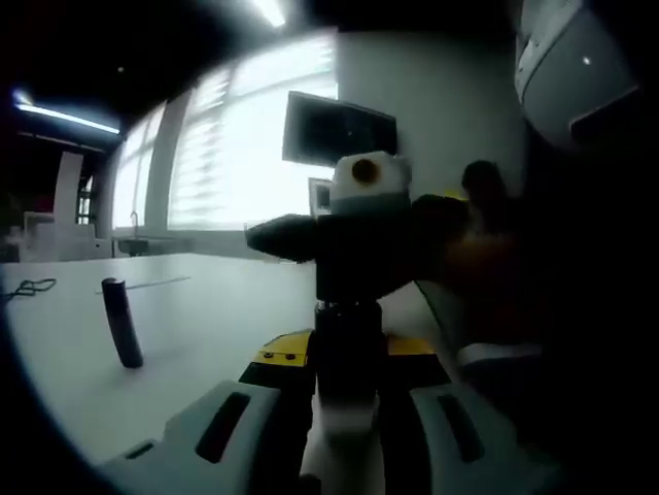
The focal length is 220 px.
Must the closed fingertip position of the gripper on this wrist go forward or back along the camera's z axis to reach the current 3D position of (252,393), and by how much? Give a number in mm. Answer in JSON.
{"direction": "back", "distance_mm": 66}

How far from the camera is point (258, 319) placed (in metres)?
0.29

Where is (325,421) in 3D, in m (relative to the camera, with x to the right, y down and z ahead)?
(-0.006, 0.108, 0.095)

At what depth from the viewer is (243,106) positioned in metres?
1.53

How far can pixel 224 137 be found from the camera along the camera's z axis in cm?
156.4

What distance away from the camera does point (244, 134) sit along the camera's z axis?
1.51 metres

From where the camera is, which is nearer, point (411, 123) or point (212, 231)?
point (411, 123)

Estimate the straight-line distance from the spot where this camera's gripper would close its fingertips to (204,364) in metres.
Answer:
0.14

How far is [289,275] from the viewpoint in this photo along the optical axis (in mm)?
637

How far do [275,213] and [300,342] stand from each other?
1.39 metres

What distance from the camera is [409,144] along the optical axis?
1.14 m

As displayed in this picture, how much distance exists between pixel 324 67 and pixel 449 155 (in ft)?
3.84

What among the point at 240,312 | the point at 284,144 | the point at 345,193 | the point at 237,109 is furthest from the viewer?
the point at 237,109

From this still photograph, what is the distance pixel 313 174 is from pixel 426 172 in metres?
0.69

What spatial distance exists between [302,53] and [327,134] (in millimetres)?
1278

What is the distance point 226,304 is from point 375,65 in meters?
1.69

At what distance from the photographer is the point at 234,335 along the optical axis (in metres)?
0.23

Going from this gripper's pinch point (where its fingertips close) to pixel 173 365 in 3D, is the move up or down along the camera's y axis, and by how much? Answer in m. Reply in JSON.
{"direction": "down", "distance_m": 0.070}

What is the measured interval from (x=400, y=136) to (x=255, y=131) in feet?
3.54

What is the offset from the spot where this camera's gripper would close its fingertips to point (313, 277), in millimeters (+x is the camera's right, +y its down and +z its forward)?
(-61, 62, 489)

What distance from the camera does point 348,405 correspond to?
0.311 feet

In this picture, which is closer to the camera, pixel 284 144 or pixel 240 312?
pixel 240 312

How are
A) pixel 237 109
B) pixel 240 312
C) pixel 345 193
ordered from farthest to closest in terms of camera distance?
pixel 237 109 > pixel 240 312 > pixel 345 193

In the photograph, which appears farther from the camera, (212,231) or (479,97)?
(212,231)

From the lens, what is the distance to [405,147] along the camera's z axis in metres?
1.15

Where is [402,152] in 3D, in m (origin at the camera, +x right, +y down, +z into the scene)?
(0.381, -0.496, 1.155)

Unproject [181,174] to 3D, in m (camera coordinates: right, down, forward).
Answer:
(-1.522, -0.624, 1.697)
